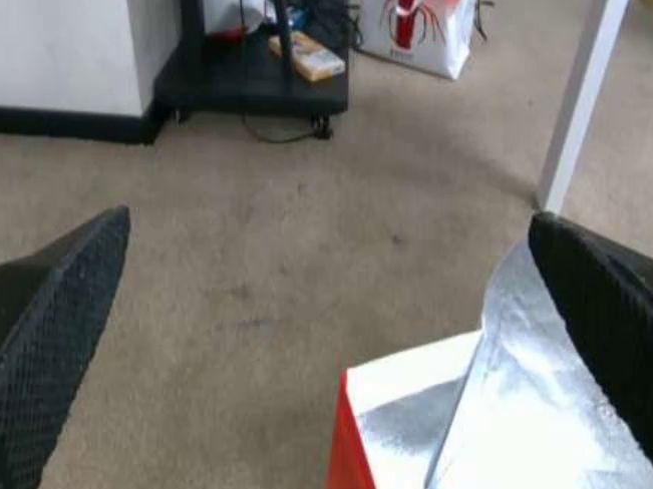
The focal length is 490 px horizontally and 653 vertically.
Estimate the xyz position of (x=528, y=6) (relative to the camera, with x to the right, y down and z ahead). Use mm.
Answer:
(699, -625, 1717)

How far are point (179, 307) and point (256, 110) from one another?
1.383ft

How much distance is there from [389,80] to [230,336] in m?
0.769

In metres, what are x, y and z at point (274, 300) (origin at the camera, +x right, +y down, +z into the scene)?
(-0.080, 0.062, 0.727)

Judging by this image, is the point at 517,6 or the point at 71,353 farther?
the point at 517,6

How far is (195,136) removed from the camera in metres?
1.006

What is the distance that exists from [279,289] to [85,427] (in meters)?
0.298

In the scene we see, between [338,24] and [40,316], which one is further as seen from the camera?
[338,24]

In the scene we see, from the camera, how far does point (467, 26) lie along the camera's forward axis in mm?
1325

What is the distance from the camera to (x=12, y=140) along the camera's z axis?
0.954m

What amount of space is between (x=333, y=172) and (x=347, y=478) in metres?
0.725

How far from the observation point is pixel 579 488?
38.5 centimetres

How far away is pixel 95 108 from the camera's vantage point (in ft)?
3.093

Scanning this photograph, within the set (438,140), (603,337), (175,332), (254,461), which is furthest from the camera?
(438,140)

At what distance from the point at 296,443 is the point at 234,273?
251 millimetres

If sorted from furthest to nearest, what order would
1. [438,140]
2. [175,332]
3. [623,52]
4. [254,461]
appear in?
[623,52] > [438,140] > [175,332] > [254,461]

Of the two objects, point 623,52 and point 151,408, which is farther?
point 623,52

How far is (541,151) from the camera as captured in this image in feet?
3.496

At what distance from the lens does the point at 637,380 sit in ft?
0.310

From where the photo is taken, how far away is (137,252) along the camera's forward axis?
76.6 centimetres

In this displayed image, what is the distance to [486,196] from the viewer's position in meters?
0.939

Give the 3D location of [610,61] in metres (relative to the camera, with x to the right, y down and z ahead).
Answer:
(0.802, -0.392, 1.422)

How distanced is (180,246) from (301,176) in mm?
266
